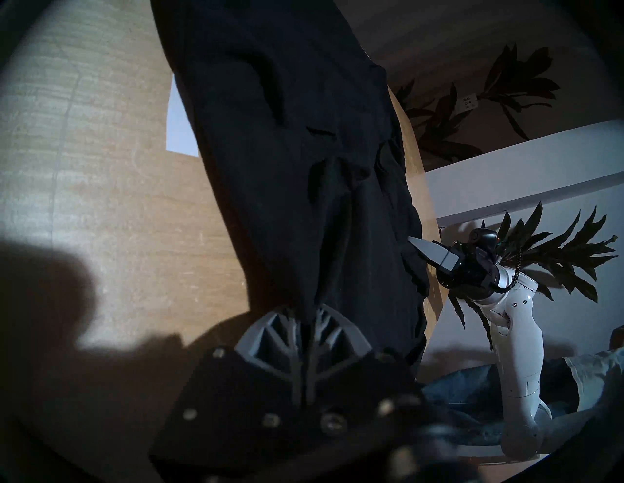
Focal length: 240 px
(1) What's the distance to the small white tag located at column 178, row 120 from the camera position? (Unit: centimetres) Number only.
Solution: 9.6
(2) Depth order question: does the spot at column 155, row 405 come after the spot at column 434, row 95 going away from the camera? Yes or no?
Solution: no
(3) Work out how far the spot at column 434, row 95 is from the small white tag located at column 178, row 120. (Unit: centimetres) Number only.
Solution: 163.0
